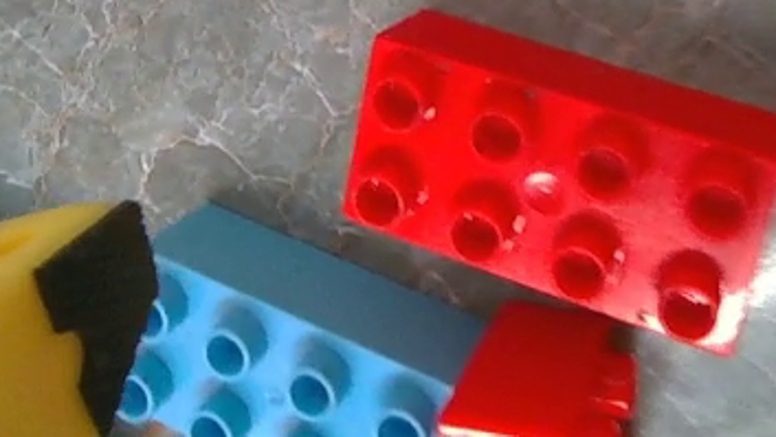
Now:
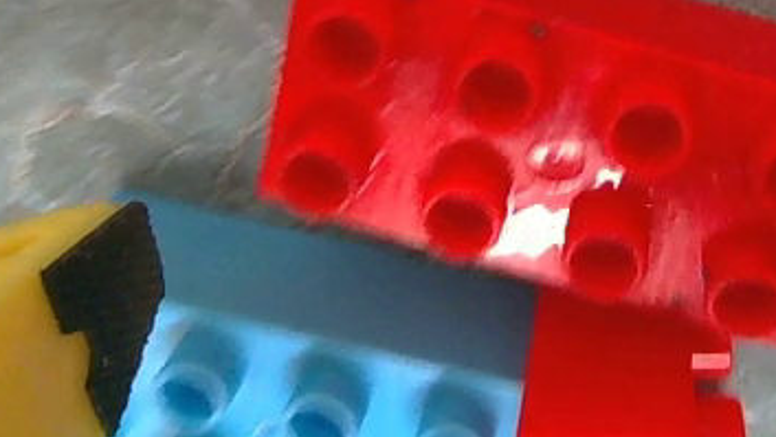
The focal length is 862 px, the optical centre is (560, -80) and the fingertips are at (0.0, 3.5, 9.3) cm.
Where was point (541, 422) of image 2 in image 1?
[461, 405]
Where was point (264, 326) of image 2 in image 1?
[286, 311]
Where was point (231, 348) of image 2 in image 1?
[262, 325]
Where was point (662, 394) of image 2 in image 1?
[562, 397]
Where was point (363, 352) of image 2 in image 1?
[352, 346]
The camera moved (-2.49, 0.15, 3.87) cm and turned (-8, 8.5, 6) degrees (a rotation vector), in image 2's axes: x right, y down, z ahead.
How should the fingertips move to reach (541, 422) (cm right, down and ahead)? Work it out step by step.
Match in image 1: (461, 405)
Lens distortion: small
With the camera's turn undone = (461, 405) rotated by (8, -8.5, -6) degrees = (383, 280)
Disparity in x = 383 - 541 = -158 px
Pixels from centre = 383 - 560 = -177 px
Depth = (focal length * move right - pixels from centre * move ahead) / disparity = (862 * (-2.49) - (-177) * 3.87) / (-158) = (-2146.38 - (-684.99)) / (-158) = -1461.39 / (-158) = 9.2 cm
Right of the camera = (x - centre x) * depth / focal length = (541 - 560) * 9.2 / 862 = -0.2 cm
Down from the camera = (y - centre y) * depth / focal length = (422 - (-80)) * 9.2 / 862 = 5.4 cm
Offset = (right, down, depth) - fingertips = (-0.2, 5.4, 9.2) - (0.0, 3.5, 9.3) = (-0.2, 1.9, -0.1) cm
Between the fingers? maybe
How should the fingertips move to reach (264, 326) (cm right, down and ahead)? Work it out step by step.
Match in image 1: (286, 311)
Lens distortion: small
With the camera's turn undone = (286, 311) rotated by (8, -8.5, -6) degrees = (194, 223)
Disparity in y = 223 - 326 = -103 px
Pixels from centre = 223 - (-80) = 303 px
Depth = (focal length * move down - pixels from centre * move ahead) / disparity = (862 * 0.15 - 303 * 3.87) / (-103) = (129.3 - 1172.61) / (-103) = -1043.31 / (-103) = 10.1 cm
Right of the camera = (x - centre x) * depth / focal length = (264 - 560) * 10.1 / 862 = -3.5 cm
Down from the camera = (y - centre y) * depth / focal length = (326 - (-80)) * 10.1 / 862 = 4.8 cm
Offset = (right, down, depth) - fingertips = (-3.5, 4.8, 10.1) - (0.0, 3.5, 9.3) = (-3.5, 1.3, 0.8) cm
Between the fingers? maybe
